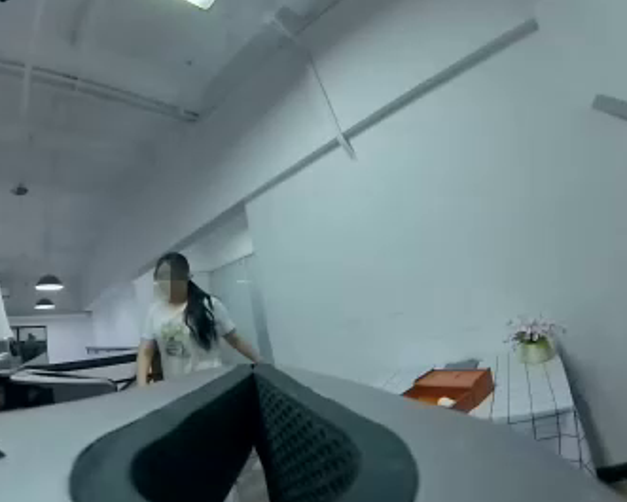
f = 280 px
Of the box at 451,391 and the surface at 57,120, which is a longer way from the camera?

the surface at 57,120

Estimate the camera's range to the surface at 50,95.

~6.1ft

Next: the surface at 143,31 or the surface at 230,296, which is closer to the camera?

the surface at 143,31

